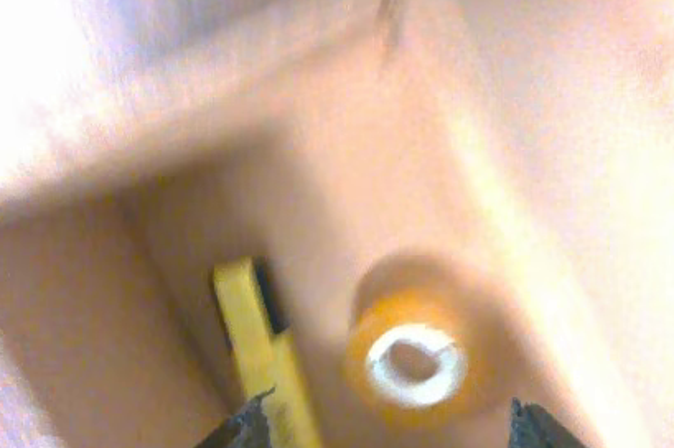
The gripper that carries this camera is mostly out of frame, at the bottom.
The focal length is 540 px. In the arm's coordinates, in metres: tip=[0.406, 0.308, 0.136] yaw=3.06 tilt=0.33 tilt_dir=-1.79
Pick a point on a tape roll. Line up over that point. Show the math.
Tape roll: at (416, 320)
Where the gripper would land: (380, 276)
Offset right in the picture ~ 0.016 m
Offset up in the picture ~ -0.018 m
Picture right, in the arm's axes = (cos(yaw), sin(yaw)) = (cos(3.06), sin(3.06)) = (-0.997, 0.082)
Picture up, in the arm's axes = (-sin(yaw), cos(yaw)) = (-0.082, -0.997)
Move = offset right * picture right + offset up * picture up = 0.016 * (-0.997, 0.082) + (-0.018) * (-0.082, -0.997) = (-0.014, 0.019) m
New position = tip + move = (0.406, 0.308) + (-0.014, 0.019) = (0.392, 0.327) m
Length of the move = sqrt((-0.014)**2 + 0.019**2) = 0.024 m
Lined up already (within 0.02 m)? 0.024 >= 0.02, so no
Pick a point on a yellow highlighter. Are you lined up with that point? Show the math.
Yellow highlighter: at (254, 320)
Where the gripper would land: (380, 276)
Offset right in the picture ~ -0.056 m
Offset up in the picture ~ -0.019 m
Picture right, in the arm's axes = (cos(yaw), sin(yaw)) = (cos(3.06), sin(3.06)) = (-0.997, 0.082)
Picture up, in the arm's axes = (-sin(yaw), cos(yaw)) = (-0.082, -0.997)
Move = offset right * picture right + offset up * picture up = -0.056 * (-0.997, 0.082) + (-0.019) * (-0.082, -0.997) = (0.057, 0.014) m
New position = tip + move = (0.406, 0.308) + (0.057, 0.014) = (0.463, 0.322) m
Length of the move = sqrt(0.057**2 + 0.014**2) = 0.059 m
Lined up (within 0.02 m)? 0.059 >= 0.02, so no
